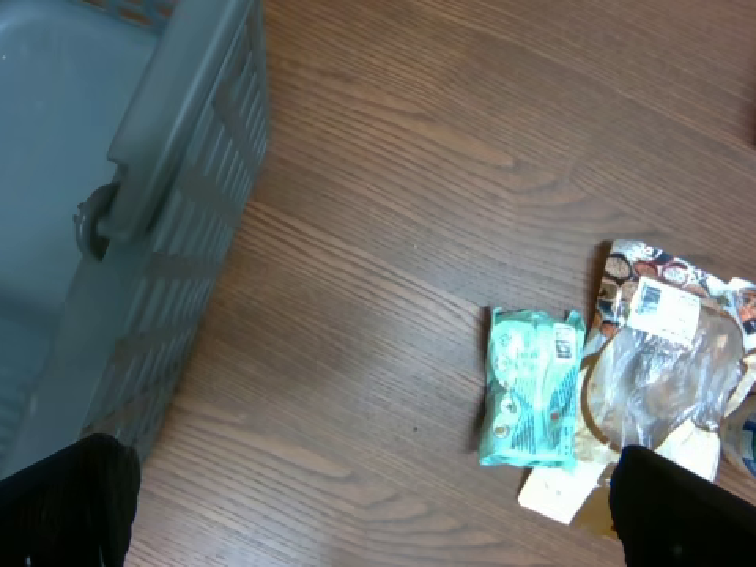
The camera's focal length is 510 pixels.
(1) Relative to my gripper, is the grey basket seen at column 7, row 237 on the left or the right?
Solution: left
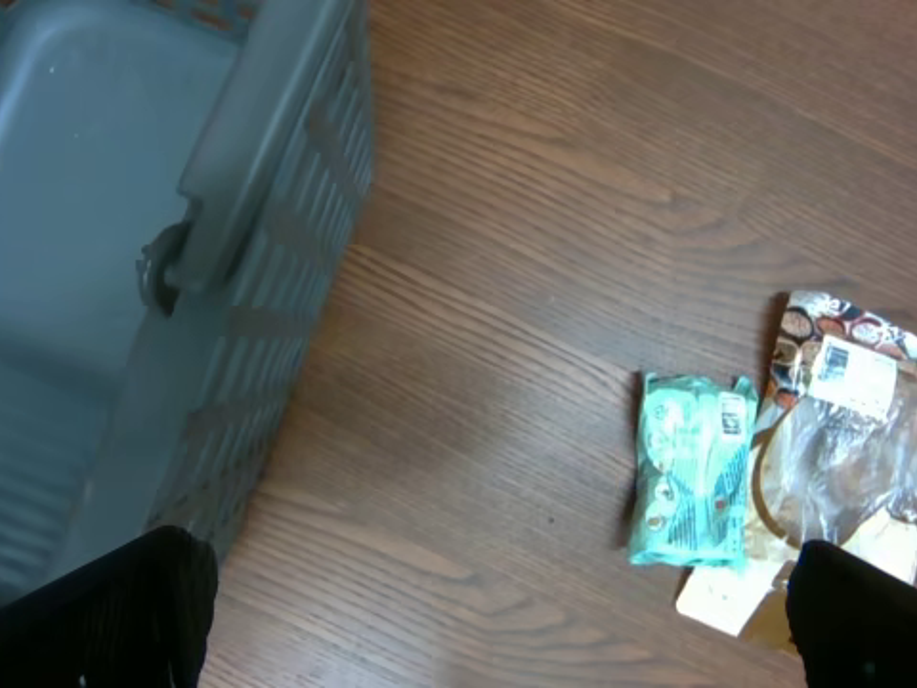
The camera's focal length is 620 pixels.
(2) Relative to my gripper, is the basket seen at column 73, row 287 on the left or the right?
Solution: left
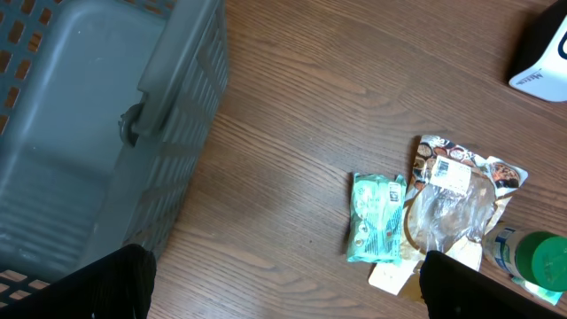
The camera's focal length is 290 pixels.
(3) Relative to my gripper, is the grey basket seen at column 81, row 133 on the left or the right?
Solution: left
